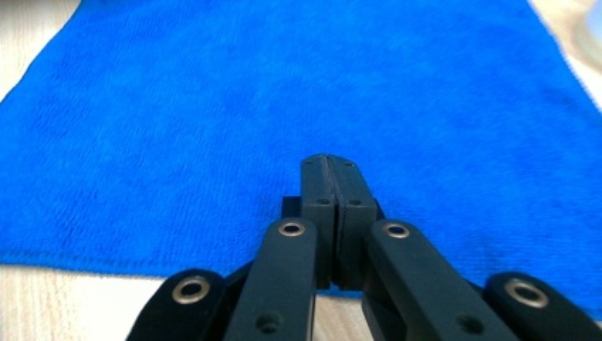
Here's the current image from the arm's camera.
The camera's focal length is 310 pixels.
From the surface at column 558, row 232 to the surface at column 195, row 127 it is 0.189 m.
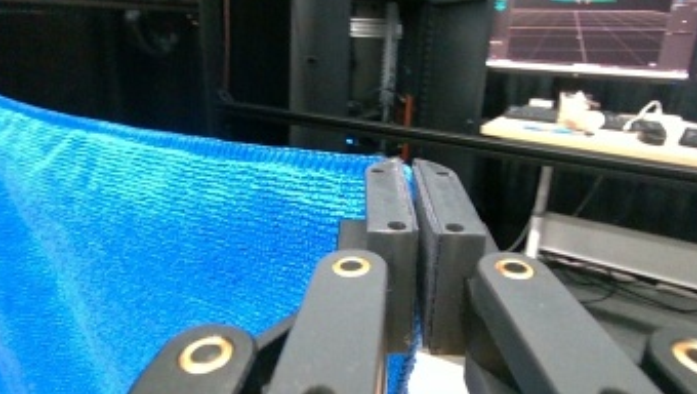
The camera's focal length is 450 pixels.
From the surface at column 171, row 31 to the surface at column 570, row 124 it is 1.209 m.
